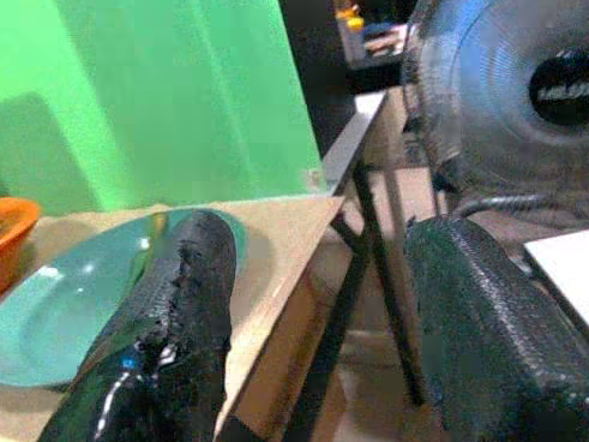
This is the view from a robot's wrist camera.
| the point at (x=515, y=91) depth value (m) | 0.610 |
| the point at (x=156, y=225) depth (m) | 0.494 |
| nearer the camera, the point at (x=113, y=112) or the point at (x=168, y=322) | point at (x=168, y=322) |
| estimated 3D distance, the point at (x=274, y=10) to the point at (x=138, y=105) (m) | 0.200 |
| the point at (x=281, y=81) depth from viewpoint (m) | 0.462 |
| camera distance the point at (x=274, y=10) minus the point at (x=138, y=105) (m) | -0.109 |
